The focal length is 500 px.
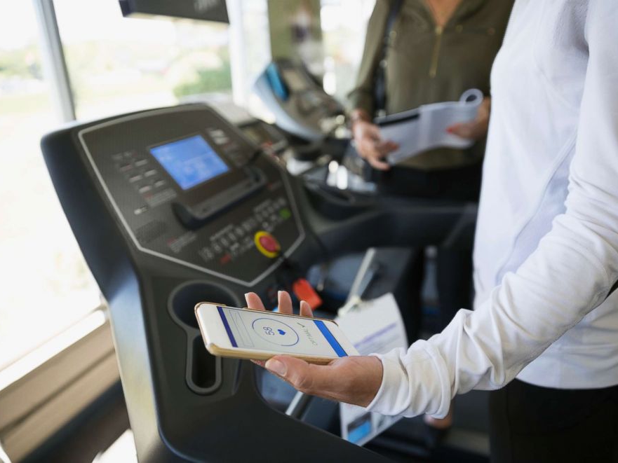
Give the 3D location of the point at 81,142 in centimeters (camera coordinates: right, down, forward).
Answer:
(-38, -15, 85)

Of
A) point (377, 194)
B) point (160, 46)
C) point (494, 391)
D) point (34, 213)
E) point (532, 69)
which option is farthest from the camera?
point (160, 46)

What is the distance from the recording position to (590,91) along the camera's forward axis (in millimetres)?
514

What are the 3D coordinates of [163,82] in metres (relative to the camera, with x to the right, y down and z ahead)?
(-0.70, -0.71, 2.41)

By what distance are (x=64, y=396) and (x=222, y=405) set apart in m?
0.73

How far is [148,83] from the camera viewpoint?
226cm

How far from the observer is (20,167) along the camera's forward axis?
159 centimetres

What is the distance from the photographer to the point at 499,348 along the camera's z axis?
0.54 meters

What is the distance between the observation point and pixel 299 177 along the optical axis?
1.24 meters

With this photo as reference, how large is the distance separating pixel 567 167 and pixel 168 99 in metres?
2.14

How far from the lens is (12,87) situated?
149cm

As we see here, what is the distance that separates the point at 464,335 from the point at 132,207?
566mm

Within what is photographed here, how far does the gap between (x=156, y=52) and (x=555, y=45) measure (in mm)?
2025

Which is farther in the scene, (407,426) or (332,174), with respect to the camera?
(332,174)

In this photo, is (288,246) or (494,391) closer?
(494,391)

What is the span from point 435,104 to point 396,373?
3.52 ft

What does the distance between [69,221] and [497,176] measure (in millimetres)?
674

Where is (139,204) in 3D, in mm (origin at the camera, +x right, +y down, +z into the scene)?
(-285, -45, 852)

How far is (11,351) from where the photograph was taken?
1181 mm

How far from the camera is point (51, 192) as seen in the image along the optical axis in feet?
5.52

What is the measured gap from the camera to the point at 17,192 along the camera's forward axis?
1.59 meters

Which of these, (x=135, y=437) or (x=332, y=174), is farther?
(x=332, y=174)

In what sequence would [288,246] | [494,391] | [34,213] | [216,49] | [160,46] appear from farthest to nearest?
1. [216,49]
2. [160,46]
3. [34,213]
4. [288,246]
5. [494,391]
